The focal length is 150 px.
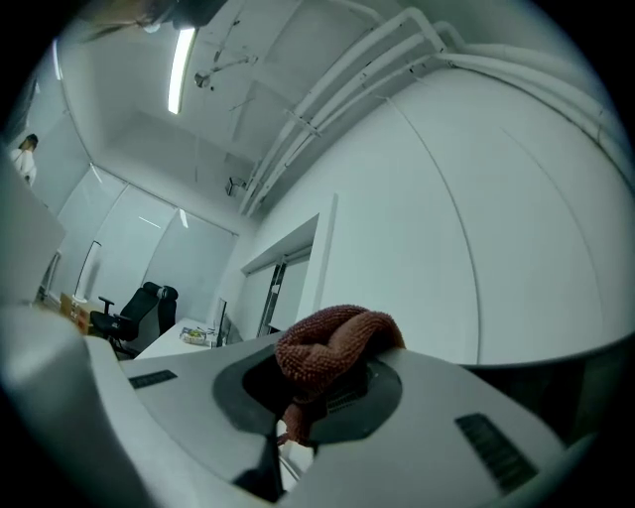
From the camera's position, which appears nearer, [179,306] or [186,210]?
[179,306]

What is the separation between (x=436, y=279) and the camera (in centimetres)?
27.1

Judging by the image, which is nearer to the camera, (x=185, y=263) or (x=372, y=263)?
(x=372, y=263)

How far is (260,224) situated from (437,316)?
117.00 inches

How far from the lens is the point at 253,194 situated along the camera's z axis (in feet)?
7.469

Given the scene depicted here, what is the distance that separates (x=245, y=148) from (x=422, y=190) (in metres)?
2.911

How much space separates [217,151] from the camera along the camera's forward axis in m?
2.386

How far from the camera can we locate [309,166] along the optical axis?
5.968 ft

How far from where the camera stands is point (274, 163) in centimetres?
169.7

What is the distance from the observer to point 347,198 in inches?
26.79

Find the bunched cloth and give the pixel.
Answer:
[333,349]

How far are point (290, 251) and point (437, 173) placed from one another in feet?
3.814

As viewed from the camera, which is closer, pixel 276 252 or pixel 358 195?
pixel 358 195

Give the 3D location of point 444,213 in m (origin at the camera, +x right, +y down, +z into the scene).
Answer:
(0.322, -0.106, 0.298)

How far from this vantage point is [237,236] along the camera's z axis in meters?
2.530

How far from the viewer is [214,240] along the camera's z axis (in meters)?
2.297

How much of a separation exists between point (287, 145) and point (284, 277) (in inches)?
57.12

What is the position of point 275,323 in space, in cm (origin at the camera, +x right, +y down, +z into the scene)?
(-32.0, 53.8, 111.0)
